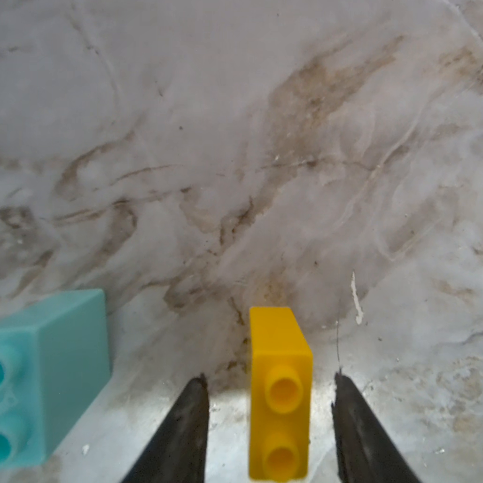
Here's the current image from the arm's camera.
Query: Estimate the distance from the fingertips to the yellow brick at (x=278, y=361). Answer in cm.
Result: The distance separating the yellow brick at (x=278, y=361) from the fingertips is 2.3 centimetres.
